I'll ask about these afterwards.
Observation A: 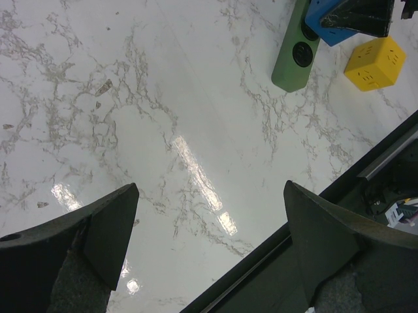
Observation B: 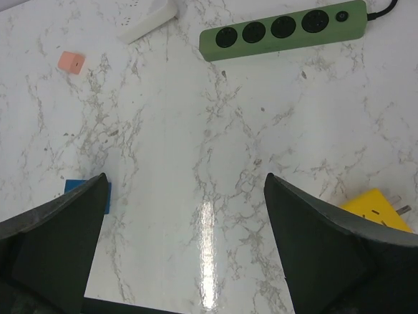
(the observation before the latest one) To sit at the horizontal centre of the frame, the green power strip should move left.
